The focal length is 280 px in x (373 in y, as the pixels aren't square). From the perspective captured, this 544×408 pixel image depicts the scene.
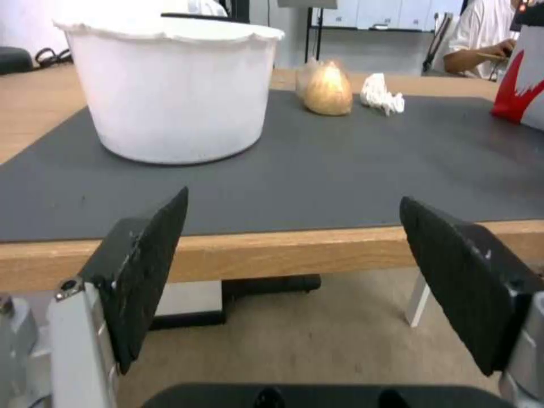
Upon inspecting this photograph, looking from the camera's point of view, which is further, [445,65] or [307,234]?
[445,65]

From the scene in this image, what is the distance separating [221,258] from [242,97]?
13.5 centimetres

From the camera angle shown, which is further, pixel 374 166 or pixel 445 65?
pixel 445 65

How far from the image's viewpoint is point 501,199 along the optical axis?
257 mm

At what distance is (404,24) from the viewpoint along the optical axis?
8.919 feet

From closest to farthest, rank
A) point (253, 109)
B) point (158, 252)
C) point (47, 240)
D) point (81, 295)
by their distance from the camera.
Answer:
point (81, 295) → point (158, 252) → point (47, 240) → point (253, 109)

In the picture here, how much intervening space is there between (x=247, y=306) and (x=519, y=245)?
1.056m

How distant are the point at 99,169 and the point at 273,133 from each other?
0.652 ft

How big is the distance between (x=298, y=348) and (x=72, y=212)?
38.37 inches

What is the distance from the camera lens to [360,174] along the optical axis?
0.935ft

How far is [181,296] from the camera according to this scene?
1.078m

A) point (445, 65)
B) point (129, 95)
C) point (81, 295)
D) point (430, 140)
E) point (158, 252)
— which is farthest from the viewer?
point (445, 65)

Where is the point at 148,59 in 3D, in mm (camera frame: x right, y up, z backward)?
(-98, 88, -220)

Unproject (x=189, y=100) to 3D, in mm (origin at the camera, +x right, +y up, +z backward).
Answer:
(-73, 71, -246)

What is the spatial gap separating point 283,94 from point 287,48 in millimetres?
2481

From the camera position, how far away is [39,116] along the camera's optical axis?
363 millimetres

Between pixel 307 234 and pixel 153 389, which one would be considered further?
pixel 153 389

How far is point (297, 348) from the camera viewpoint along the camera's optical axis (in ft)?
3.471

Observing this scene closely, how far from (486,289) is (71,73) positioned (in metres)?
0.719

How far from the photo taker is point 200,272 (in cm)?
19.6

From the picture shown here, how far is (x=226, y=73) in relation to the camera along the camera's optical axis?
9.86 inches

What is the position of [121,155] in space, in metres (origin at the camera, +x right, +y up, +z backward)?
(-0.149, 0.038, -0.275)

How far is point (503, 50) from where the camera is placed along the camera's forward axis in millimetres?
1547
